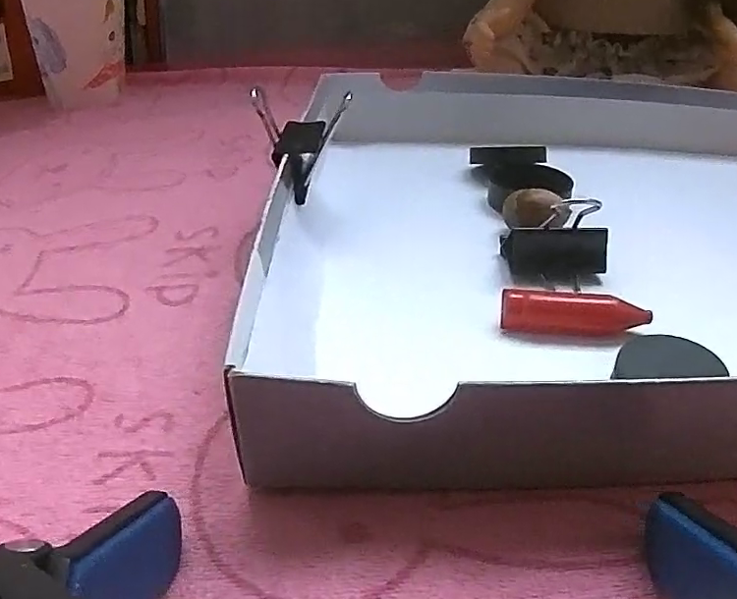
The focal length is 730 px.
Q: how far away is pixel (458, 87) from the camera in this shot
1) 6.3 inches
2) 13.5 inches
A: 2) 13.5 inches
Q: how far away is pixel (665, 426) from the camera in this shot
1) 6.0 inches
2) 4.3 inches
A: 1) 6.0 inches
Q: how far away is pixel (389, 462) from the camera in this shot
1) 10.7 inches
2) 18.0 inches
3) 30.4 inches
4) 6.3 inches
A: 4) 6.3 inches
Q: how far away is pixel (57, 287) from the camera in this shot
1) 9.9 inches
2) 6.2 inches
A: 1) 9.9 inches
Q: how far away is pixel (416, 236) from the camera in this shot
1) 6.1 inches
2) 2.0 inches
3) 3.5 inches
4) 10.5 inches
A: 4) 10.5 inches
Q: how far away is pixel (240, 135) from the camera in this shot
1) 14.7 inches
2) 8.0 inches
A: 1) 14.7 inches
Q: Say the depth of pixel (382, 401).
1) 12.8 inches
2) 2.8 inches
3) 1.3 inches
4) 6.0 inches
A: 4) 6.0 inches
